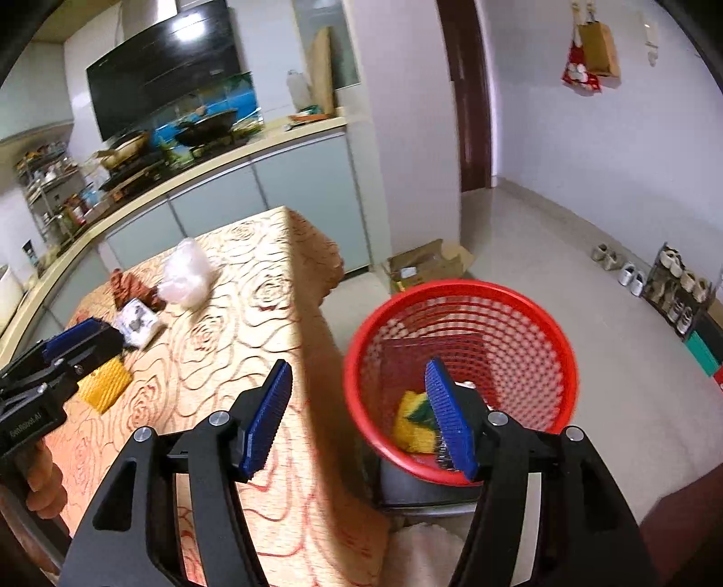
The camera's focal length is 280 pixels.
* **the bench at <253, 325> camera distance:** 0.283 metres.
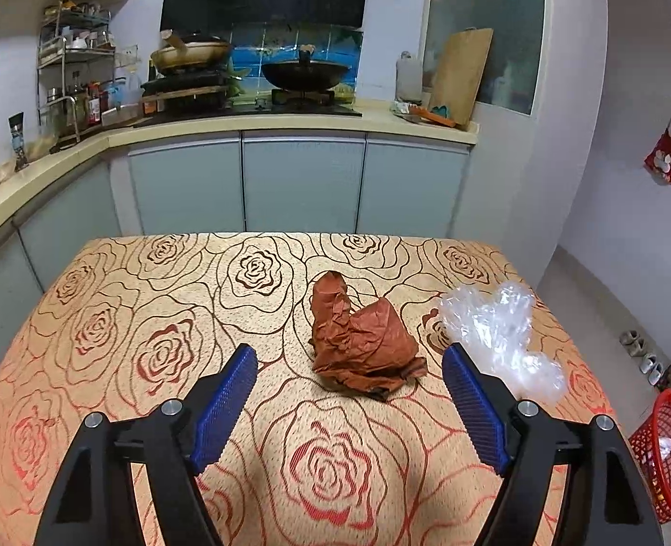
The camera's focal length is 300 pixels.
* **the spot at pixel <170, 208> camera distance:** 0.804 metres.
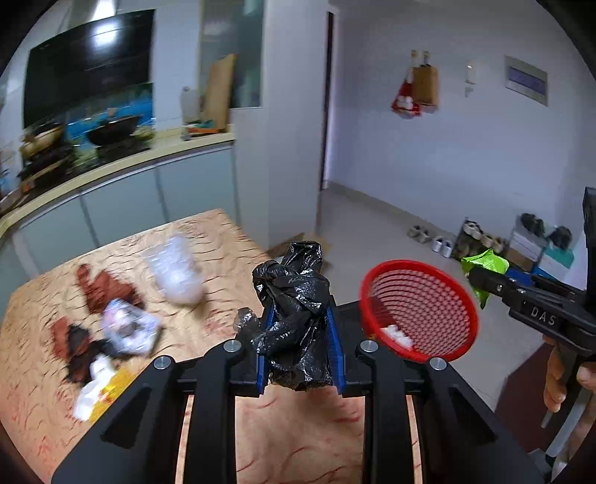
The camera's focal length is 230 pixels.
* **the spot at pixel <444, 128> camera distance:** 1.343 metres.
